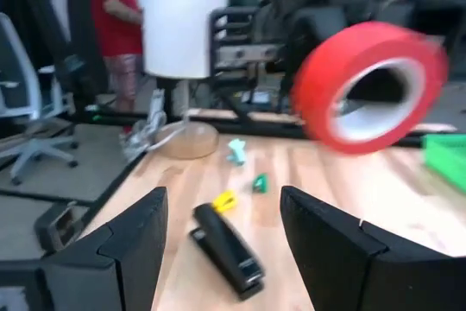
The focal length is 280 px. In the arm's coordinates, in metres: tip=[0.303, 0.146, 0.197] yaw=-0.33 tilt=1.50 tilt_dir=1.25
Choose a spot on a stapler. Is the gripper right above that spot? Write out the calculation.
Stapler: pixel (226, 251)
Where the gripper would land: below the image
Offset right in the image ≈ 0.005 m
Offset up in the image ≈ 0.149 m
Image right, in the arm's axes = (cos(yaw), sin(yaw)) = (cos(-0.33), sin(-0.33)) = (0.946, -0.324)
Image up, in the arm's axes = (-sin(yaw), cos(yaw)) = (0.324, 0.946)
Move = offset right × image right + offset up × image up = 0.005 × (0.946, -0.324) + 0.149 × (0.324, 0.946) = (0.053, 0.139) m
Target = tip + move = (0.303, 0.146) + (0.053, 0.139) = (0.356, 0.285) m
Distance to move = √(0.053² + 0.139²) = 0.149 m
Lined up (within 0.02 m)? 0.149 ≥ 0.02, so no
